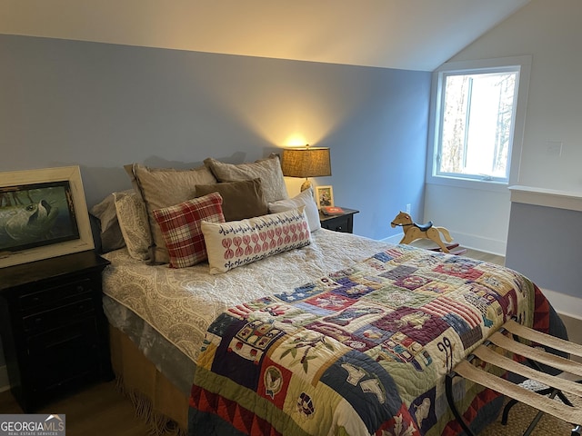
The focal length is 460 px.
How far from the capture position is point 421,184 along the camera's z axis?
5.16 m

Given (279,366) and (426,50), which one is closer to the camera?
(279,366)

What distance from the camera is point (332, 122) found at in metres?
3.99

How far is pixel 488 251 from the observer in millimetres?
4711

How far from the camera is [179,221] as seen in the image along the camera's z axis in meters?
2.33

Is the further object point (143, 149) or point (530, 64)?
point (530, 64)

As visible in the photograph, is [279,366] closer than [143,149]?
Yes

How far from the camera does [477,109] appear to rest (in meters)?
4.76

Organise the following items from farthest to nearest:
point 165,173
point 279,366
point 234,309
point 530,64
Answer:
point 530,64 > point 165,173 > point 234,309 > point 279,366

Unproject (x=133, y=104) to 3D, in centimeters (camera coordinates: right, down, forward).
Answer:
(-94, -68, 274)

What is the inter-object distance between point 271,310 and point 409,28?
2.96 m

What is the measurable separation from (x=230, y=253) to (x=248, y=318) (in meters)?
0.58

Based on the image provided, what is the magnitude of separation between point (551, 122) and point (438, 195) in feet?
4.44

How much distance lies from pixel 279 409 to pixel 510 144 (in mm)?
3941

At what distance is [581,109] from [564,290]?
1.76 metres

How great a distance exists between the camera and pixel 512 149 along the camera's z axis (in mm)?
4422

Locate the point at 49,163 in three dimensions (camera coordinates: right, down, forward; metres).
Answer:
(-1.30, -0.30, 2.47)

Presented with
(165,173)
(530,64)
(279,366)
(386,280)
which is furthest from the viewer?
(530,64)

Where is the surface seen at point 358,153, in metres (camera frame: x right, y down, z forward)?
(0.64, -0.60, 4.31)

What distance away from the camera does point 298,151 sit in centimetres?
344

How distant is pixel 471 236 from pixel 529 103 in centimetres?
144

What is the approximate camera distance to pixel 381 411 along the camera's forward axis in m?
1.36

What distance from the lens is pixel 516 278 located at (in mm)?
2215
